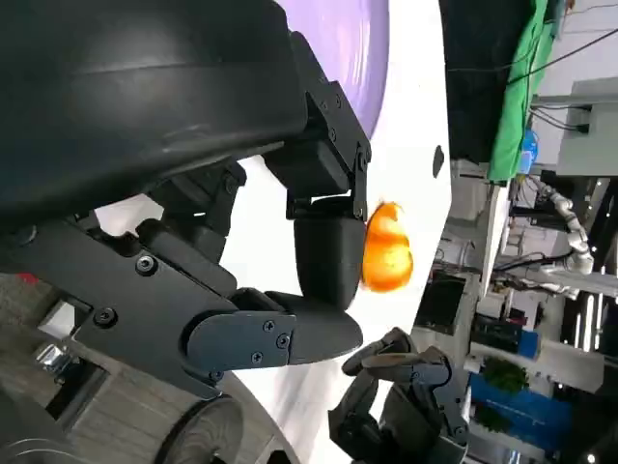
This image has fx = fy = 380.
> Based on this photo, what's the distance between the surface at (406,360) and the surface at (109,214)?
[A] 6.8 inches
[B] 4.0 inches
A
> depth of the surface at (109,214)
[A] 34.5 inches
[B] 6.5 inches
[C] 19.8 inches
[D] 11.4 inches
B
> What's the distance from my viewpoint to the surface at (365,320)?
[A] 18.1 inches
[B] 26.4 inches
A
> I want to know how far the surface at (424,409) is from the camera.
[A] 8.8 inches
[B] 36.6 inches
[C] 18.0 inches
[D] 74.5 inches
A
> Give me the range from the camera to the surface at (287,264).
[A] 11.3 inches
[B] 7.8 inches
A
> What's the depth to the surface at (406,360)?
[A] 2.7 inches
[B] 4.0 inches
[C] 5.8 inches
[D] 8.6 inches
D
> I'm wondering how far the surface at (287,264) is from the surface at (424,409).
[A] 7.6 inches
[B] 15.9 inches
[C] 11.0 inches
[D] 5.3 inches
D
